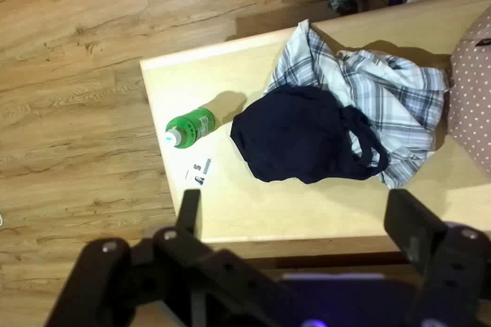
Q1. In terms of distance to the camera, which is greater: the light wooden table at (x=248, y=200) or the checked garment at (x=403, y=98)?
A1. light wooden table

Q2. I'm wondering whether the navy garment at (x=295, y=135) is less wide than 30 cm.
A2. Yes.

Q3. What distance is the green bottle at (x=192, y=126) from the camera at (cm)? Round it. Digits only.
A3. 69

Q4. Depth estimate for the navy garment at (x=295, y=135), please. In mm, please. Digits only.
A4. 731

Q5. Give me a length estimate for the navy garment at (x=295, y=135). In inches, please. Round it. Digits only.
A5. 12

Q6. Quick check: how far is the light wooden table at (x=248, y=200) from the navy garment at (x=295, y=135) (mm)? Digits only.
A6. 226

